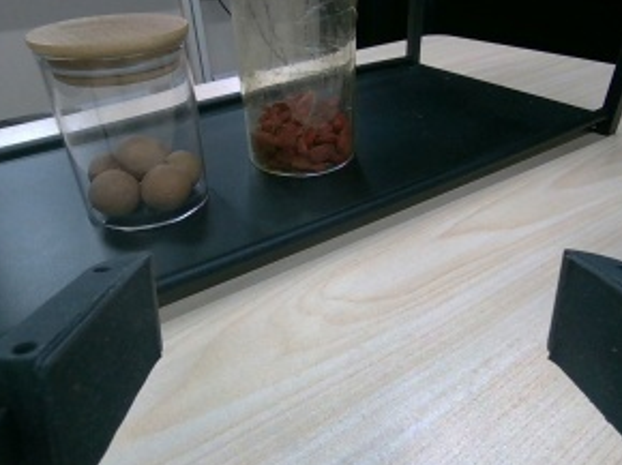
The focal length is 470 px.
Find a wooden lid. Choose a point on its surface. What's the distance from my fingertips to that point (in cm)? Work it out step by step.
Where the fingertips would meet: pixel (356, 269), depth ≈ 11.4 cm
Wooden lid: pixel (104, 37), depth ≈ 18.9 cm
Forward = object depth - fingertip depth = 18.9 - 11.4 = 7.5 cm
Right of the fingertips ≈ -9.7 cm
Down from the fingertips ≈ -9.0 cm
Straight-line distance = sqrt(forward^2 + right^2 + down^2) = sqrt(7.5^2 + (-9.7)^2 + (-9.0)^2) = 15.2 cm
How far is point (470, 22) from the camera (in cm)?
109.6
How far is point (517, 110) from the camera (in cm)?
33.9
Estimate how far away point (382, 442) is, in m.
0.140
